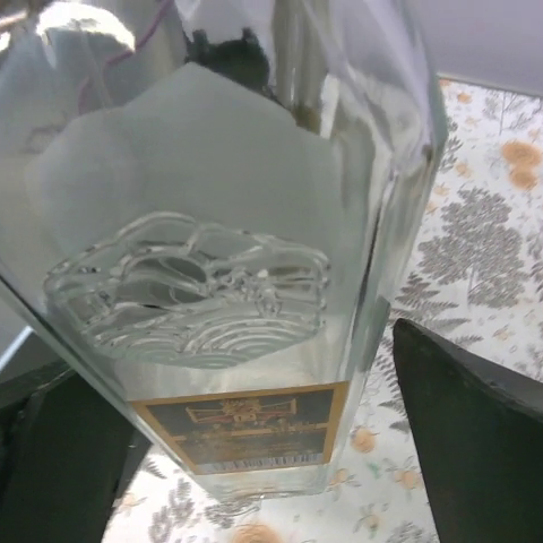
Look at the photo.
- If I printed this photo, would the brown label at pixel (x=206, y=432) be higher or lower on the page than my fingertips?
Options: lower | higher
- lower
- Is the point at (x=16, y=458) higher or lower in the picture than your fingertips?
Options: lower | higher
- lower
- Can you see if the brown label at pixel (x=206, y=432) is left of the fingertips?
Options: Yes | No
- Yes
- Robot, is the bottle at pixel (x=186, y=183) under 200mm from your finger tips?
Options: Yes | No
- Yes
